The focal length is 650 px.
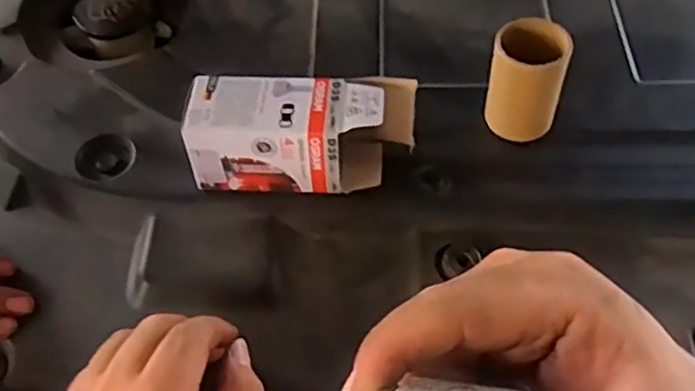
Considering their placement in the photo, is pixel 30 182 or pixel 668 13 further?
pixel 668 13

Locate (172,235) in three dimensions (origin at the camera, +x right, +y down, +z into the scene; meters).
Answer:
(-0.110, 0.025, 0.407)

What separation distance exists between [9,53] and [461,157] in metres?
0.339

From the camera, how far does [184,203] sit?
0.413 metres

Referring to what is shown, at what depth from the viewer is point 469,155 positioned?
42.2 centimetres

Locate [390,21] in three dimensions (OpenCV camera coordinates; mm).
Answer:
(33, -132, 492)

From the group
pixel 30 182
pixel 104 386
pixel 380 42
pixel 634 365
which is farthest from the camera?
pixel 380 42

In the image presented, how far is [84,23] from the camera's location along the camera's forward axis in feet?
1.616

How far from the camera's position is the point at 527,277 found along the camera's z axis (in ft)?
0.652

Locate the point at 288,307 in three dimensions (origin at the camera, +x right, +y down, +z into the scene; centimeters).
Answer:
(-3.5, 6.7, 39.1)

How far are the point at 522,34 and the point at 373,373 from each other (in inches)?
10.48

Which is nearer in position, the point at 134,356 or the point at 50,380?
the point at 134,356

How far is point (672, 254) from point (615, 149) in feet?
0.240

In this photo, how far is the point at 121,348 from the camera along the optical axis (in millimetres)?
323

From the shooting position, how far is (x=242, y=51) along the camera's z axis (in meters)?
0.481

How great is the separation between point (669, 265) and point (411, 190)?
6.16 inches

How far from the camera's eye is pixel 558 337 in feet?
0.655

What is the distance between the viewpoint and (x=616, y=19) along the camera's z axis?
491 millimetres

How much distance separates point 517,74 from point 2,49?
0.369 metres

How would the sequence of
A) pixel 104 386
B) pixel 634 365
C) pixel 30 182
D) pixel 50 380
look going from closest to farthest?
pixel 634 365 < pixel 104 386 < pixel 50 380 < pixel 30 182

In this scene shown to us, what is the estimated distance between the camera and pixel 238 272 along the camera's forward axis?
395mm

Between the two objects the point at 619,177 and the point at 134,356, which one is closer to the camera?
the point at 134,356

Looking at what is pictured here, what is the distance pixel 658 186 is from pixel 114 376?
0.330 m
